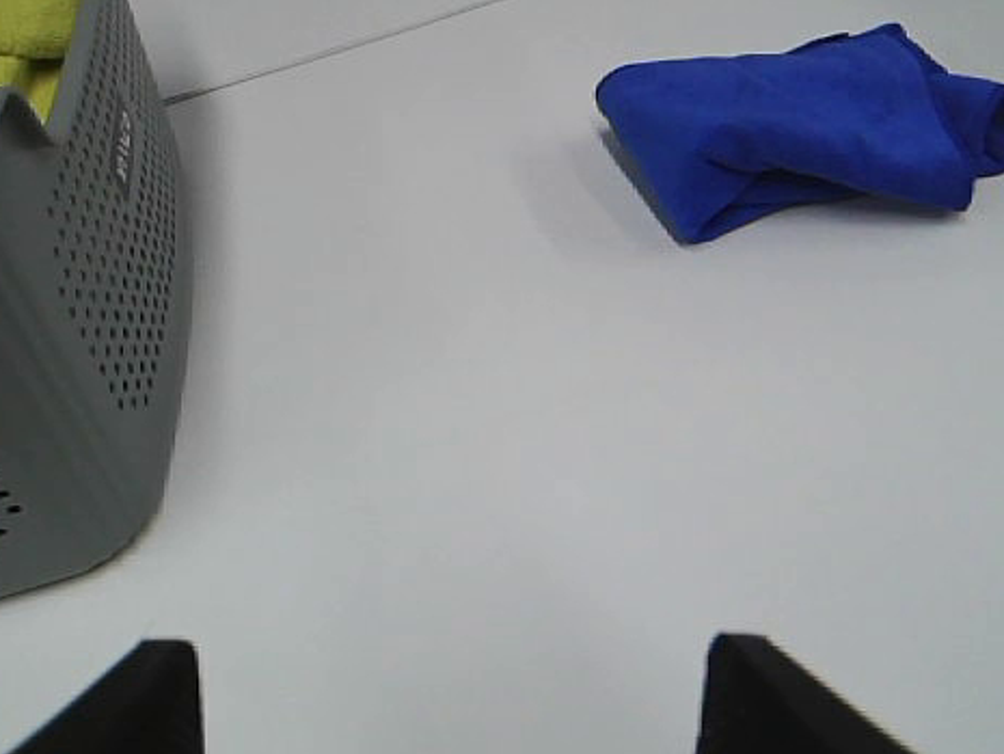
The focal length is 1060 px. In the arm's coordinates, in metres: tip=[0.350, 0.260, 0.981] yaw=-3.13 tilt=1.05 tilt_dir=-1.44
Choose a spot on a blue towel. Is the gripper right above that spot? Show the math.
Blue towel: pixel (741, 139)
Going straight down, the gripper lands: below the picture
Error right in the picture ≈ 0.102 m
Error up in the picture ≈ 0.372 m
Picture right, in the arm's axes = (cos(yaw), sin(yaw)) = (cos(-3.13), sin(-3.13)) = (-1.000, -0.012)
Picture up, in the arm's axes = (-sin(yaw), cos(yaw)) = (0.012, -1.000)
Move = error right * picture right + error up * picture up = 0.102 * (-1.000, -0.012) + 0.372 * (0.012, -1.000) = (-0.098, -0.373) m
New position = tip + move = (0.350, 0.260) + (-0.098, -0.373) = (0.252, -0.113) m
Distance to move = sqrt((-0.098)^2 + (-0.373)^2) = 0.386 m
Lined up (within 0.02 m)? 0.386 >= 0.02, so no
